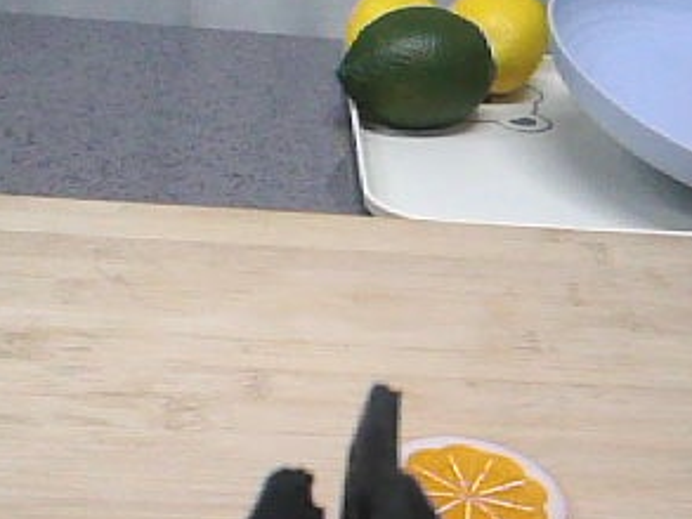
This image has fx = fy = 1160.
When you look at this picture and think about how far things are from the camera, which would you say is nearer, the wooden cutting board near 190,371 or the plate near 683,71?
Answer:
the wooden cutting board
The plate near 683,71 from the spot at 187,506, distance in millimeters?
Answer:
about 432 millimetres
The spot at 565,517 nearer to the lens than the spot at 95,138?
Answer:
yes
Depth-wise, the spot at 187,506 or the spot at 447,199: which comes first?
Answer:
the spot at 187,506
